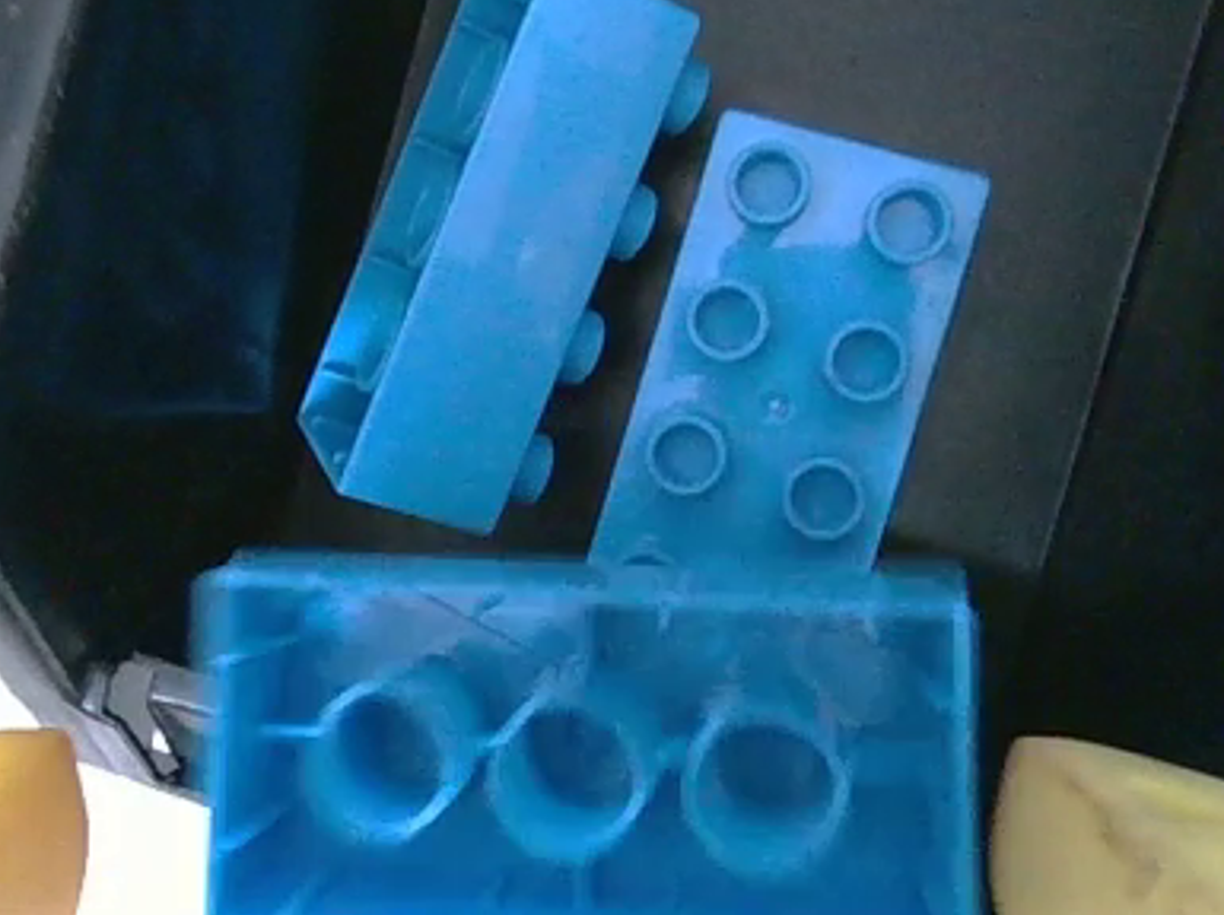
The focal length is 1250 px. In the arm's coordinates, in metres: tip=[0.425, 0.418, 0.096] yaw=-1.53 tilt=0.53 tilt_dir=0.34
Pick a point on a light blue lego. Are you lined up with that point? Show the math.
Light blue lego: pixel (599, 779)
Spot straight below the gripper: (546, 795)
Error right in the image ≈ 0.004 m
Error up in the image ≈ 0.003 m
Image right, in the arm's axes = (cos(yaw), sin(yaw)) = (cos(-1.53), sin(-1.53)) = (0.041, -0.999)
Image up, in the arm's axes = (-sin(yaw), cos(yaw)) = (0.999, 0.041)
Move = error right × image right + error up × image up = 0.004 × (0.041, -0.999) + 0.003 × (0.999, 0.041) = (0.003, -0.004) m
Goal = tip + move = (0.425, 0.418) + (0.003, -0.004) = (0.428, 0.414) m
Length of the move = √(0.003² + (-0.004)²) = 0.005 m
Lined up (within 0.02 m)? 0.005 < 0.02, so yes
